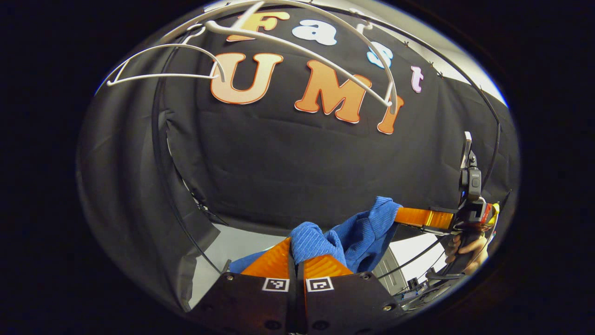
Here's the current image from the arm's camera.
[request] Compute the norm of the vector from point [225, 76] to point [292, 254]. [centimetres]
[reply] It comes to 72.3 cm.
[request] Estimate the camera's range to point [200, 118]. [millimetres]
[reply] It's 594 mm away.
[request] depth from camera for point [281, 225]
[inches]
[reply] About 40.9 in.
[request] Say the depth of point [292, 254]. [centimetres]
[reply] It's roughly 10.1 cm from the lens.
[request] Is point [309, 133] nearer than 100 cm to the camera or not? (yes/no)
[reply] Yes.
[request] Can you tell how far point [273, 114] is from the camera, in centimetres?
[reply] Depth: 61.9 cm.
